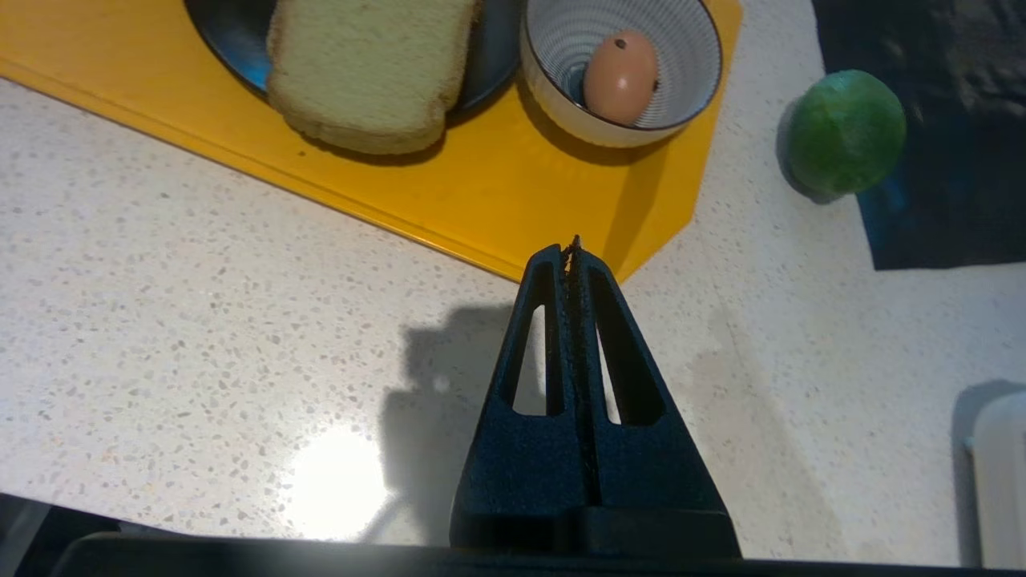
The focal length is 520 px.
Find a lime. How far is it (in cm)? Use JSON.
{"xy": [846, 133], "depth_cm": 29.9}
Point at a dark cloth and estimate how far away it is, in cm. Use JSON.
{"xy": [955, 160], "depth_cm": 37.8}
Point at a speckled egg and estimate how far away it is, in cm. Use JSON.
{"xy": [619, 76], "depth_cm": 27.8}
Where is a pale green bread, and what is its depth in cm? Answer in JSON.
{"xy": [368, 67], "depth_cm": 25.3}
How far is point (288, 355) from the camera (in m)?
0.261
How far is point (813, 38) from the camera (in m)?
0.386
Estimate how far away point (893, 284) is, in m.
0.345
